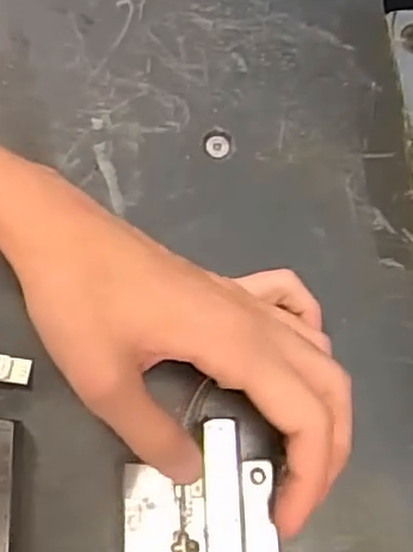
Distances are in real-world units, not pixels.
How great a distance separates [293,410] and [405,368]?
0.300 feet

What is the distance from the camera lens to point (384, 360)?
0.325 metres

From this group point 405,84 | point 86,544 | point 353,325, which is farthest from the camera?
point 405,84

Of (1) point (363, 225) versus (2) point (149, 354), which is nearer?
(2) point (149, 354)

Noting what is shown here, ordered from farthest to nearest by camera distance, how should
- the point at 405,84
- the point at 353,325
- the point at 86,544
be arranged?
the point at 405,84 > the point at 353,325 > the point at 86,544

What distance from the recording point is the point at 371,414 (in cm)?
31.7

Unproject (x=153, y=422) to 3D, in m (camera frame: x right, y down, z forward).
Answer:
(-0.020, 0.053, 0.253)

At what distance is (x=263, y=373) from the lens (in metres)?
0.255

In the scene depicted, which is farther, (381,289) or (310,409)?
(381,289)

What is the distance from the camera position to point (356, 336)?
1.068 feet

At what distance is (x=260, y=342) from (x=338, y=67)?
17.7cm

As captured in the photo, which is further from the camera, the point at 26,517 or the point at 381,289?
the point at 381,289

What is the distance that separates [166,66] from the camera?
1.166 ft

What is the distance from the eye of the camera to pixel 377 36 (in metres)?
0.365

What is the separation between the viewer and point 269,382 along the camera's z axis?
0.255 meters

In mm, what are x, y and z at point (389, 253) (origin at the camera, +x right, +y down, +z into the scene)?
(87, -11, 339)

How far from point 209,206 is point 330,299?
7.2cm

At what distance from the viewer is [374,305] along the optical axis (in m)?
0.330

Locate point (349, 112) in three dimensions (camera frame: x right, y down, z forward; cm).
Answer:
(7.2, -8.3, 35.5)

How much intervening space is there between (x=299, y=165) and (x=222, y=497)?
163 mm

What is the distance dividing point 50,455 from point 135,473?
4.6cm

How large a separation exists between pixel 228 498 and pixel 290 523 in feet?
0.096

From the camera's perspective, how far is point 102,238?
0.873ft
